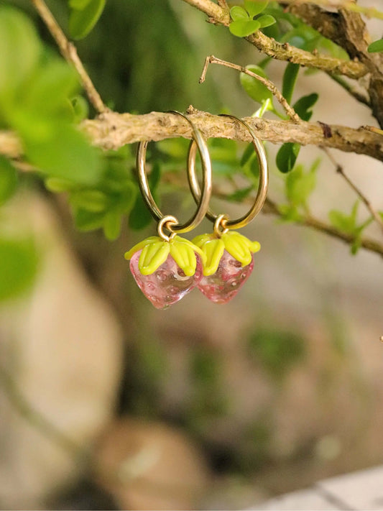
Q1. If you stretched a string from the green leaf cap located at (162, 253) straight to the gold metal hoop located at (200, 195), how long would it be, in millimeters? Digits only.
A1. 12

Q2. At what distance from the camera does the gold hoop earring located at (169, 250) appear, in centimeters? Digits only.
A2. 13.6

